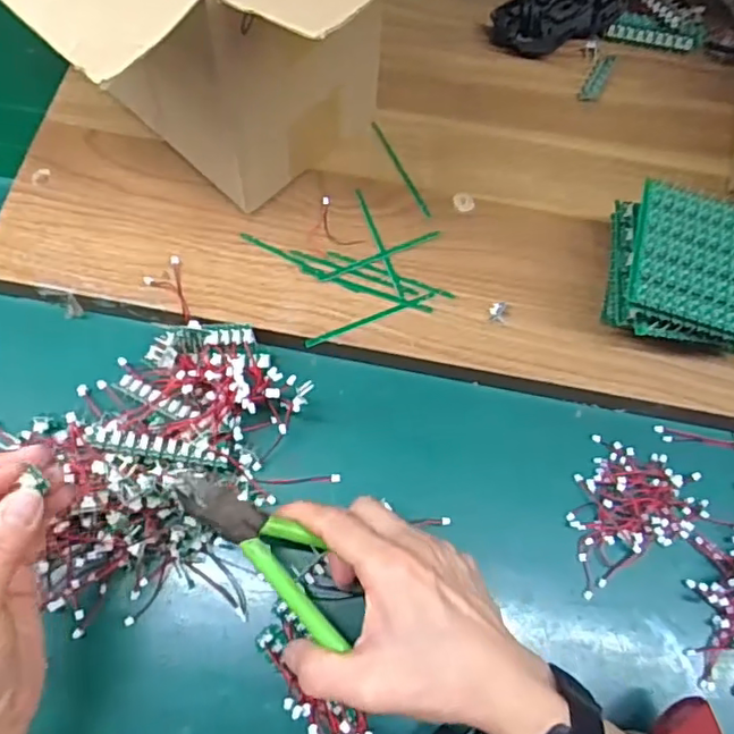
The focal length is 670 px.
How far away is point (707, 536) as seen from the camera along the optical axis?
1.316 ft

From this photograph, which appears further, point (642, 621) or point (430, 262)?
point (430, 262)

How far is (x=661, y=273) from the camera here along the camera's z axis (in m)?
0.37

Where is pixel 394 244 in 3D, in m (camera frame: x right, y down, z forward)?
(0.018, -0.081, 0.441)

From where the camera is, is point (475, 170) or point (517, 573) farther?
point (475, 170)

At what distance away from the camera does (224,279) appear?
0.43 metres

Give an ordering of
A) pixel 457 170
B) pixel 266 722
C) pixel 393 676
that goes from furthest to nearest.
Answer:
pixel 457 170 > pixel 266 722 > pixel 393 676

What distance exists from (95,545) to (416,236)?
0.27 meters

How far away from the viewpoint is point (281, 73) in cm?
36.1

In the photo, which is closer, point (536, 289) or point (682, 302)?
point (682, 302)

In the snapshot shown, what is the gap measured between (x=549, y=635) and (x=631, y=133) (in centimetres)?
34.7

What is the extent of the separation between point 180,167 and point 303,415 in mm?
191

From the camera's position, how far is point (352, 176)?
464 mm

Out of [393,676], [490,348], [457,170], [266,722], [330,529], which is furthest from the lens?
[457,170]

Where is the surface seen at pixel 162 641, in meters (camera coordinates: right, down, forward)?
(-0.114, 0.154, 0.379)

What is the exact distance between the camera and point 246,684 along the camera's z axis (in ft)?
1.23

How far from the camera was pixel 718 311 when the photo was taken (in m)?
0.36

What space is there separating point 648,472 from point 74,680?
35.5 centimetres

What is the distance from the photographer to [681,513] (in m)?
0.41

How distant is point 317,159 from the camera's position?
461mm

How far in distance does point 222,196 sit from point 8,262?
0.460ft

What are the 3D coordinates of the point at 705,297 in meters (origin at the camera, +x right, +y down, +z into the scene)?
(0.188, -0.039, 0.365)

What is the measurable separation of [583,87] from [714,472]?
0.953ft
